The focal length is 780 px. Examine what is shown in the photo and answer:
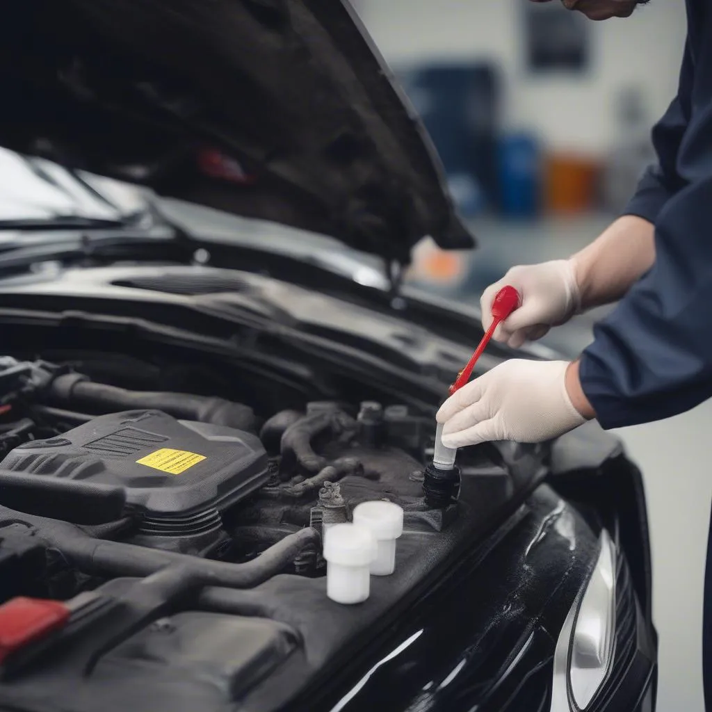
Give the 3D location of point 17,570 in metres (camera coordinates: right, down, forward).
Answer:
(-0.33, 0.21, 0.76)

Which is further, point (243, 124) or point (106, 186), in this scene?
point (106, 186)

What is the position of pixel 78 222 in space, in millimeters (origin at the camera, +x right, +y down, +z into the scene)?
(-651, -313, 1822)

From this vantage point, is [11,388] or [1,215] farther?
[1,215]

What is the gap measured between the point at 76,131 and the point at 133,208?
534 mm

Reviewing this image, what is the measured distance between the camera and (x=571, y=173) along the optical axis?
585cm

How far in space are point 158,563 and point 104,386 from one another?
532 millimetres

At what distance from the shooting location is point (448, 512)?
99 cm

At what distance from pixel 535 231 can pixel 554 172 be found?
0.49 m

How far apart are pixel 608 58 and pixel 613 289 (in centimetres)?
501

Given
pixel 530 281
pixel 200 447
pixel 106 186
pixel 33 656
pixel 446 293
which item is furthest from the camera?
pixel 446 293

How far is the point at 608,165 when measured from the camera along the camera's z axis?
5.70 meters

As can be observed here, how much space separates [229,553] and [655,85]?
5448 millimetres

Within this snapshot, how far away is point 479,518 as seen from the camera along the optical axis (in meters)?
1.02

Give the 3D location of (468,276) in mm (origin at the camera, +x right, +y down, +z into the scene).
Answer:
(753, -534, 5203)

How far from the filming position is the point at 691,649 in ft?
5.98

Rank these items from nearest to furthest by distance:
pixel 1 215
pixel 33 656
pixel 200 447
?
pixel 33 656 → pixel 200 447 → pixel 1 215

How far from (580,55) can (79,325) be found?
5.26 metres

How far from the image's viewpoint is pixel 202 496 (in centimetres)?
91

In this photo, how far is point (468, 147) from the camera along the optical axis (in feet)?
19.4

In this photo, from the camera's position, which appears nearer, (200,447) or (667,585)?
(200,447)

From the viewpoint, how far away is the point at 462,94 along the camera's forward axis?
5.70m

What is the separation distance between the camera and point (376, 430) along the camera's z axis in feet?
3.98
